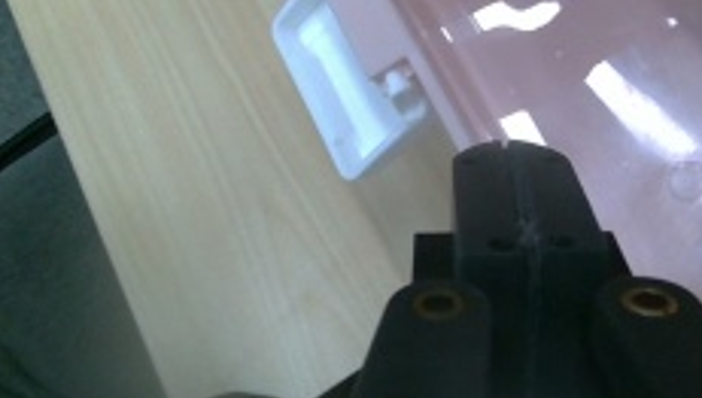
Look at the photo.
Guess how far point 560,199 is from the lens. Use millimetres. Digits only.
91
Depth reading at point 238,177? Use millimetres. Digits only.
280
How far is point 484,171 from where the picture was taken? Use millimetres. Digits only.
106
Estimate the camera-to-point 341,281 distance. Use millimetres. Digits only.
258
